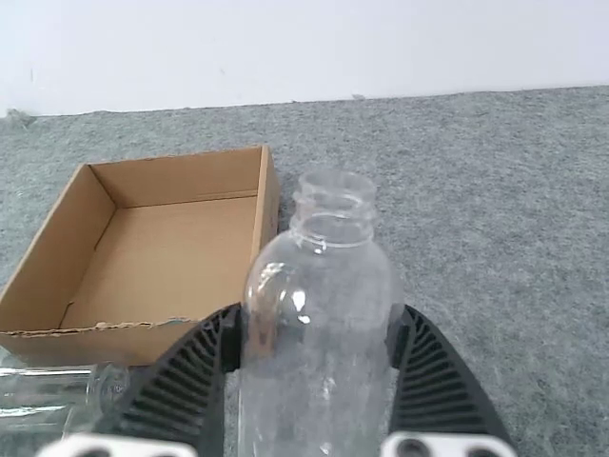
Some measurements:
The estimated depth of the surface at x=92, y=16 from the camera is 42.4 cm.
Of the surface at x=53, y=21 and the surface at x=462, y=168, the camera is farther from the surface at x=53, y=21.
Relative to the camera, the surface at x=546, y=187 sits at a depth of 33.0 cm.
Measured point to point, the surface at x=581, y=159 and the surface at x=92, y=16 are 46.7 cm apart.
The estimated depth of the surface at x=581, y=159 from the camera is 34.6 cm.
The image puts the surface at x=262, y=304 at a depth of 12.0 cm.
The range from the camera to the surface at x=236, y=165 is 34.1 cm.
